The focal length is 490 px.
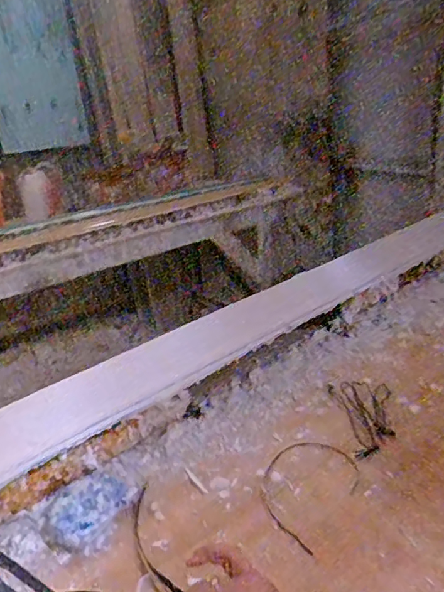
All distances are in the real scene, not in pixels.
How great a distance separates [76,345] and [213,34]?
1.501m

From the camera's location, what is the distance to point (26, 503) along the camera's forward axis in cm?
52.7

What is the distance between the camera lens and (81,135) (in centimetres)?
226.2

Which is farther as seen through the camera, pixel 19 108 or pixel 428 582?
pixel 19 108

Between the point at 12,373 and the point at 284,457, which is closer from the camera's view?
the point at 284,457

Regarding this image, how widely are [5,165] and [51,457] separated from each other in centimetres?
145.6

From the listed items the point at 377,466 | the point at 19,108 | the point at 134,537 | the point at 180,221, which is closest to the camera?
the point at 134,537

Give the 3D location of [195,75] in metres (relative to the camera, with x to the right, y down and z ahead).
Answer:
(-0.118, -0.987, 2.180)

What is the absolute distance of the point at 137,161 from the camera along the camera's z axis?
6.574 feet

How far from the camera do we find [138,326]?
2.337 metres

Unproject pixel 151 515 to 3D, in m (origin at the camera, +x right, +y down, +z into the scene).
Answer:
(-0.076, 0.236, 0.519)

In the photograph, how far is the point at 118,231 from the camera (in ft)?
5.034

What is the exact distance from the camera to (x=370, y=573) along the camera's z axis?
451 millimetres

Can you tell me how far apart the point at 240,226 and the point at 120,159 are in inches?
24.34

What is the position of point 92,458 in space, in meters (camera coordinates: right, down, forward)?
(-0.153, 0.193, 0.573)

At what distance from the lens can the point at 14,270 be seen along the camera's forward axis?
53.98 inches

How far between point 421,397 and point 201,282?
4.821 feet

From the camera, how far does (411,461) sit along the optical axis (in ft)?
1.918

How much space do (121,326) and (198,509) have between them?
1846 millimetres

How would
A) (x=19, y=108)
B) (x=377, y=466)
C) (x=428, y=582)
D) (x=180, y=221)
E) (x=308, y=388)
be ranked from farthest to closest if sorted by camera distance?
(x=19, y=108) > (x=180, y=221) > (x=308, y=388) > (x=377, y=466) > (x=428, y=582)

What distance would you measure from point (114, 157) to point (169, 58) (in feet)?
1.858

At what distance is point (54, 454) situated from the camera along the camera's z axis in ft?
1.759

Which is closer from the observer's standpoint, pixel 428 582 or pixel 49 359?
pixel 428 582
